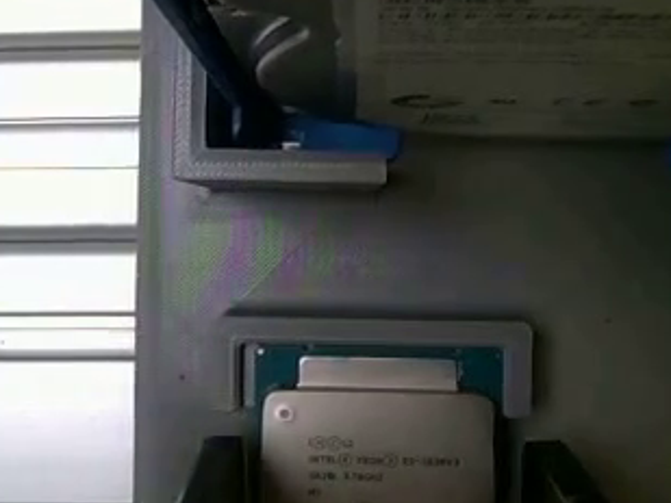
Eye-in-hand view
- camera range to the cpu @ (376, 499): 154 millimeters
- the spot at (116, 436) or the spot at (606, 29) nearer camera: The spot at (606, 29)
- the spot at (643, 159) ↔ the cpu @ (376, 499) distance: 82 millimeters
